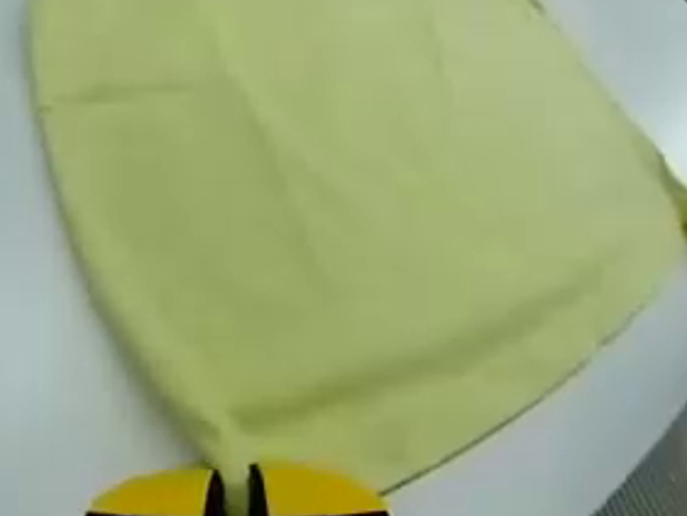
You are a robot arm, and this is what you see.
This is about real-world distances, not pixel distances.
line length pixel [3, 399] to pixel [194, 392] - 49 mm
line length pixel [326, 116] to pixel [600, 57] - 306 mm
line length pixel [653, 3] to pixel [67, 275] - 904 mm
